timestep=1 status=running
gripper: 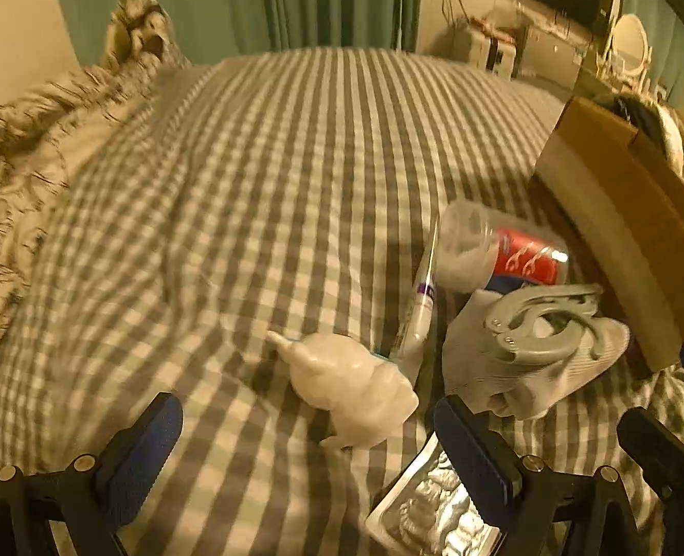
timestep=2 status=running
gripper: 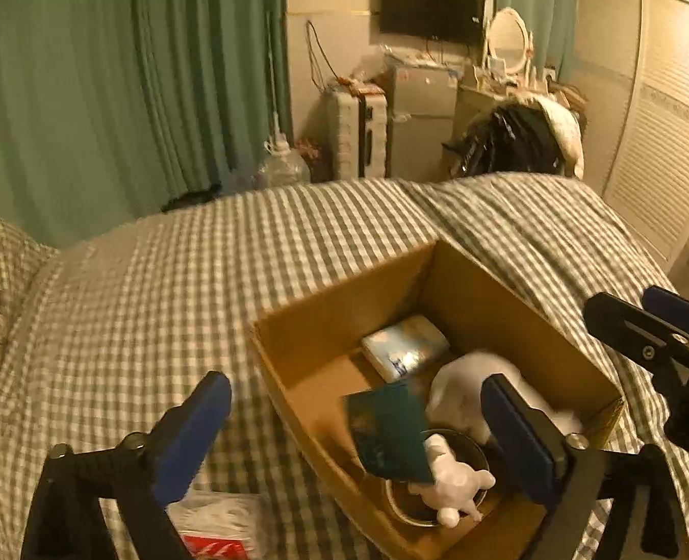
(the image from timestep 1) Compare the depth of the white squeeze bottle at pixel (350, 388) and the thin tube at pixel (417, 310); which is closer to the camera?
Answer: The white squeeze bottle
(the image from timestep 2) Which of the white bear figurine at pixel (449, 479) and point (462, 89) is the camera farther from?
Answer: Point (462, 89)
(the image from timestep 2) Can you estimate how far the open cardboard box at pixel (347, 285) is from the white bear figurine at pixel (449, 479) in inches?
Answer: 6.3 inches
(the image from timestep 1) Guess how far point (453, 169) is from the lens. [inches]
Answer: 10.8 inches
